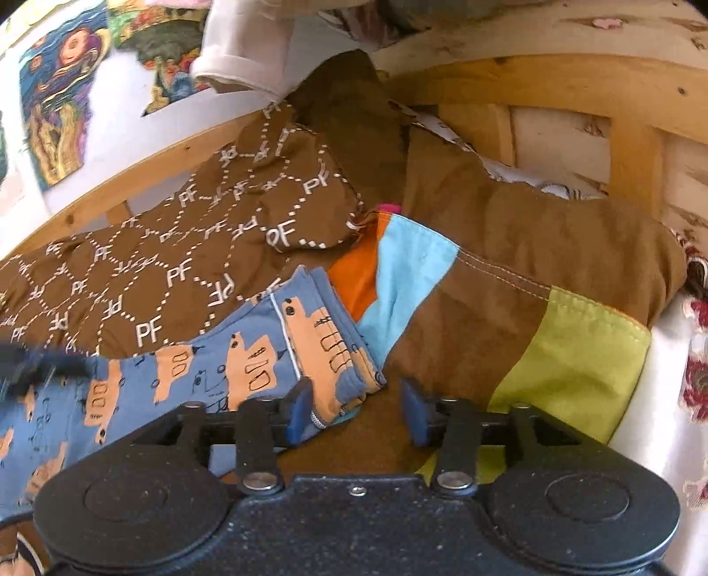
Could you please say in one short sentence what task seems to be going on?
A gripper seems to be handling or tidying fabric items on a bed.
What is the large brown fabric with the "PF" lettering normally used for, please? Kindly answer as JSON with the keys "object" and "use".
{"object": "brown bed cover with PF lettering", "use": "covering a bed or keeping a person warm"}
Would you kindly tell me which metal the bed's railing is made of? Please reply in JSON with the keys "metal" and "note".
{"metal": null, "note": "The railing appears to be made of wood, not metal."}
Can you see whether the blue pants near (x=248, y=372) or the brown bedspread near (x=132, y=275) is farther from the camera? Answer in JSON.
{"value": "brown bedspread"}
